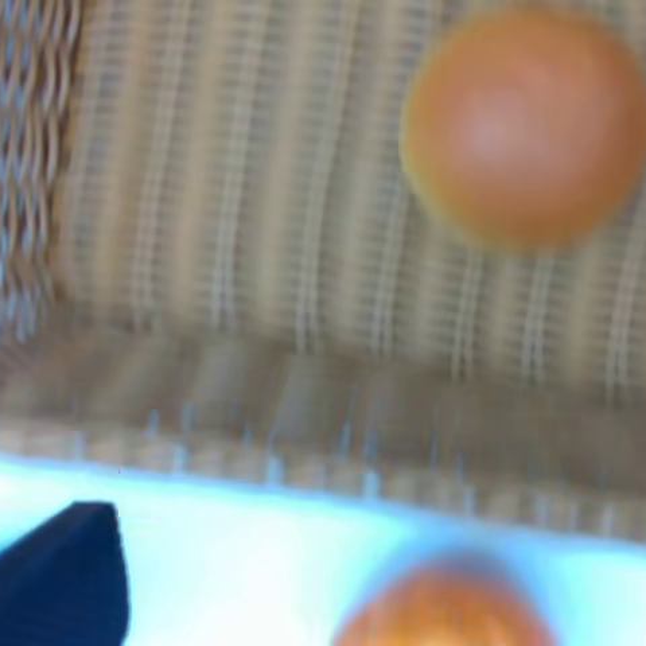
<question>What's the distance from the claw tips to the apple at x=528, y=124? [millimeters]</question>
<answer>122 mm away.</answer>
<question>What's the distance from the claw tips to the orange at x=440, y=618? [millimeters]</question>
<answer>120 mm away.</answer>
